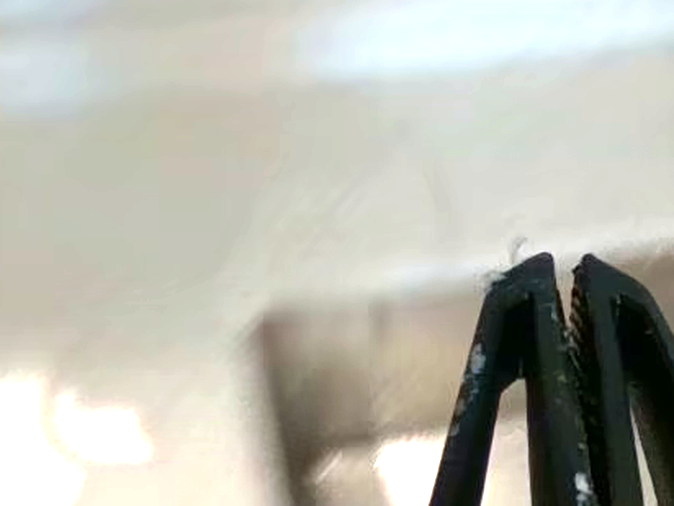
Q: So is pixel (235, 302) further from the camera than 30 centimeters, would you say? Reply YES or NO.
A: YES.
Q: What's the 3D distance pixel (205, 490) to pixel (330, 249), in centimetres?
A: Roughly 10.6 centimeters.
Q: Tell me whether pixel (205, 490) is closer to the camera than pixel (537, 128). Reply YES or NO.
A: YES.
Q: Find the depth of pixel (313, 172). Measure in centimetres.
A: I'd estimate 43.3 centimeters.
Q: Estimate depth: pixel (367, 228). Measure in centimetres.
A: It's roughly 42.2 centimeters from the lens.
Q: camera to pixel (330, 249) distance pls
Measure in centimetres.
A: Pixel (330, 249) sits about 41.7 centimeters away.
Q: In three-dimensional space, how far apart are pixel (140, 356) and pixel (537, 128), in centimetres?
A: My estimate is 18.7 centimeters.
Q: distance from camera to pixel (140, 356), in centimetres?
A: About 39.1 centimeters.
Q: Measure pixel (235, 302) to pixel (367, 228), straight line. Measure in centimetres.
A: About 6.0 centimeters apart.
